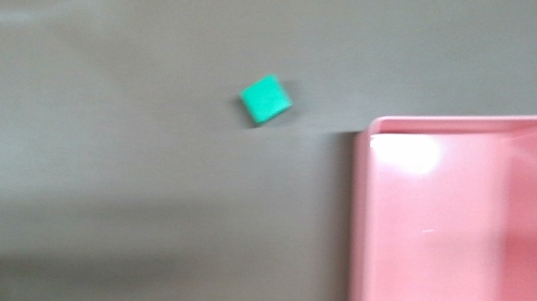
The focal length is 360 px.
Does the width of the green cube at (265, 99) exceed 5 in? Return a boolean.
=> false
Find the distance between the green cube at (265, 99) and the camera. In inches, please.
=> 18.8 in
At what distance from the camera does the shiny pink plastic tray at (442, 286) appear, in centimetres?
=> 54.7 cm
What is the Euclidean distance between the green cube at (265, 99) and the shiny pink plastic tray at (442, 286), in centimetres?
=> 39.1 cm
